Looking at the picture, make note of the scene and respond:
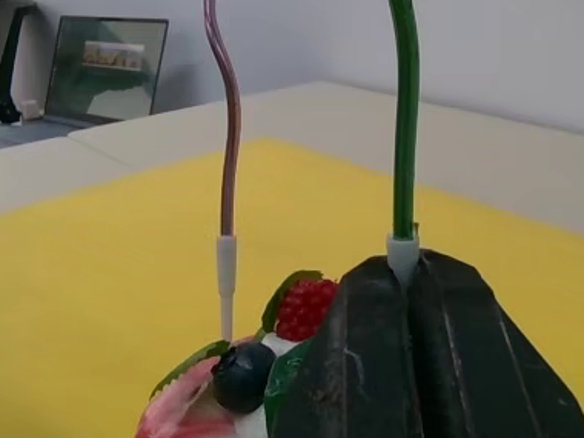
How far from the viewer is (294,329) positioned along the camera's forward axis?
0.14m

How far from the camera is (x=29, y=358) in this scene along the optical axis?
0.874 feet

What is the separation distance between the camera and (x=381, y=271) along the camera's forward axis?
8.4cm

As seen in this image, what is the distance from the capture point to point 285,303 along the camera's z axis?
14.7cm

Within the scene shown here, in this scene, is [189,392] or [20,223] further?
[20,223]

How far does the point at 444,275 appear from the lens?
8.2cm

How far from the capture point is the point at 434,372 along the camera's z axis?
0.07m

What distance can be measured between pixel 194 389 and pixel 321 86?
2.414ft

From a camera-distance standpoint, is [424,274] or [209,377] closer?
[424,274]

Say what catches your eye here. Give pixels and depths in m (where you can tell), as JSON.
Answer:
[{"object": "greenish candle", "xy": [406, 59], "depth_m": 0.088}, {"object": "pale gold candle", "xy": [232, 129]}]

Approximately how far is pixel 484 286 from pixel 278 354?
0.07 m

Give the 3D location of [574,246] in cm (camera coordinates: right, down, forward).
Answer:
(17.6, 1.7, 36.0)

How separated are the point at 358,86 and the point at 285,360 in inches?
28.48

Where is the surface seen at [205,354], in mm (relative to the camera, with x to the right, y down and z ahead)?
(-20, 32, 145)

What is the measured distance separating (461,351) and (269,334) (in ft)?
0.28

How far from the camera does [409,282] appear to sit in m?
0.09

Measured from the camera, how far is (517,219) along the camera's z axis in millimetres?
397

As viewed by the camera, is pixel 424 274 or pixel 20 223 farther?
pixel 20 223
